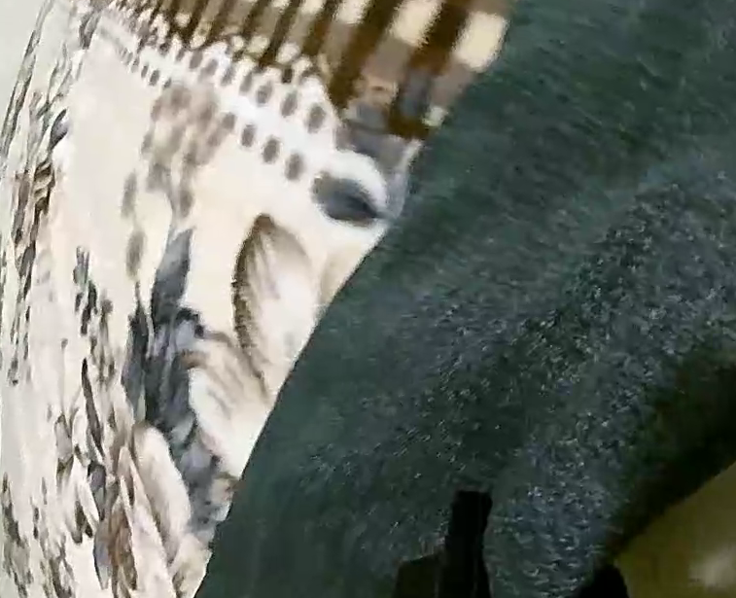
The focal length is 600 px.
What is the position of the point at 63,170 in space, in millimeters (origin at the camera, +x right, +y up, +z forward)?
(-313, 132, 539)

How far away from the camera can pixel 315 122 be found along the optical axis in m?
0.212

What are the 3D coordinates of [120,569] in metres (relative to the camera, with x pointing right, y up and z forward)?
(-0.179, -0.174, 0.355)

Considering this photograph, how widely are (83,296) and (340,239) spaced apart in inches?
12.33

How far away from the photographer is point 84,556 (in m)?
0.431

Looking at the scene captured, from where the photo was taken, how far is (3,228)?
36.38 inches

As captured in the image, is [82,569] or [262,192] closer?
[262,192]

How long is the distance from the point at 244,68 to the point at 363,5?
0.080m

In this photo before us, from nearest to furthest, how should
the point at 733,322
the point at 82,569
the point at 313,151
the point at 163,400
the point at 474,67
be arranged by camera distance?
the point at 733,322 → the point at 474,67 → the point at 313,151 → the point at 163,400 → the point at 82,569

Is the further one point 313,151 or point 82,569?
point 82,569

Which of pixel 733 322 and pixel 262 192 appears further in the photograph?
pixel 262 192

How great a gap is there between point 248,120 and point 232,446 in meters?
0.136

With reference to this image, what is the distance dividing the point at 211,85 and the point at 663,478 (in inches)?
10.86

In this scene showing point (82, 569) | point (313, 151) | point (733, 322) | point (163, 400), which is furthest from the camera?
point (82, 569)

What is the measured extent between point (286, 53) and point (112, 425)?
0.818 ft

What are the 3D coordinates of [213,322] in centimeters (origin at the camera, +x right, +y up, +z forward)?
(-6.7, -0.9, 25.1)

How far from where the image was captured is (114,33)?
1.577 feet

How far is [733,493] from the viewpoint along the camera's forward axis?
100 mm

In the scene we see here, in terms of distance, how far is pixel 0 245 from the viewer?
0.934 m

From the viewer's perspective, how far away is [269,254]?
0.223 m

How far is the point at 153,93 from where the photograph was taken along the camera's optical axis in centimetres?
35.2

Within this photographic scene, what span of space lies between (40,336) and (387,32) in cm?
52.1

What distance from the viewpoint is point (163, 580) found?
29.5cm
